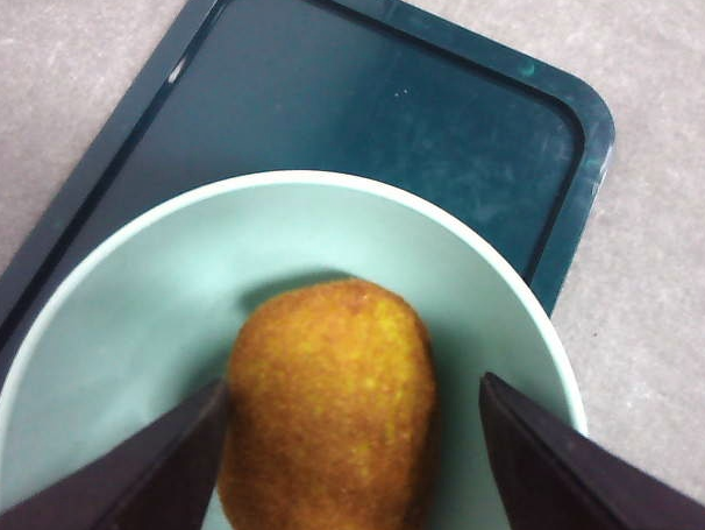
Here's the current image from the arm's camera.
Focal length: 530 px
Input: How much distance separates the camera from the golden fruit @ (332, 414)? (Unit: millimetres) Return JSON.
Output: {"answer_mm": 117}
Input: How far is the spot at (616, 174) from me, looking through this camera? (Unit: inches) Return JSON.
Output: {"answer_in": 7.5}
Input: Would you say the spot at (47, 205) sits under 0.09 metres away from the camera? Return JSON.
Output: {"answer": false}
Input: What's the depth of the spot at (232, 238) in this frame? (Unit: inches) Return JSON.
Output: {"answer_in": 5.4}
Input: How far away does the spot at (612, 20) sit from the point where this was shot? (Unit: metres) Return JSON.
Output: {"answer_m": 0.208}
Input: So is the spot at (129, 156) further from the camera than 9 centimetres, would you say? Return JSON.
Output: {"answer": true}
